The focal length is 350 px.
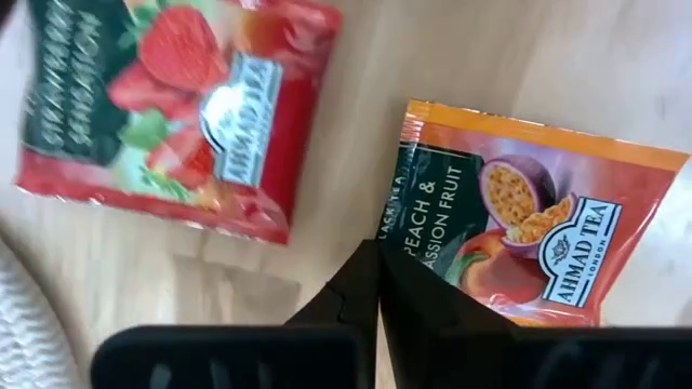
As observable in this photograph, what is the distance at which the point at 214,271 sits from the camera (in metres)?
0.10

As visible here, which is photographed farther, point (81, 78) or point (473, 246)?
point (473, 246)

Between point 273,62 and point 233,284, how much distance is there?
0.06 metres

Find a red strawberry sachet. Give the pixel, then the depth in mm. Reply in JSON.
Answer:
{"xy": [178, 103], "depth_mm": 77}

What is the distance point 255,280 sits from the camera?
9.8 cm

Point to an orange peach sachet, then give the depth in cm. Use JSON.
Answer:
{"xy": [519, 243], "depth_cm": 9.4}

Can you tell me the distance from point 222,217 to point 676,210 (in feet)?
0.41

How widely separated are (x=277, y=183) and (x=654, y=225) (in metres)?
0.11

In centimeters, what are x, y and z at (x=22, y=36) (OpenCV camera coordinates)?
(-6.4, -3.2, 6.8)

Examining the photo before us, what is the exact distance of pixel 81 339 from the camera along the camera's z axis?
10.1 cm

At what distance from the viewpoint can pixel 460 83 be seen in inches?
3.16

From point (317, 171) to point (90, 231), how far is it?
0.197 ft

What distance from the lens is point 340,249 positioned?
9.6 centimetres

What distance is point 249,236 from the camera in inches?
3.57

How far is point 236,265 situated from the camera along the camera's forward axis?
95 mm

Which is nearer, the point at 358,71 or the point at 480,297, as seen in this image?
the point at 358,71

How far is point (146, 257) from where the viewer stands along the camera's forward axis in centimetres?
9.2

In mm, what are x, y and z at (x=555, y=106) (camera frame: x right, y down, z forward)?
(50, -22, 84)
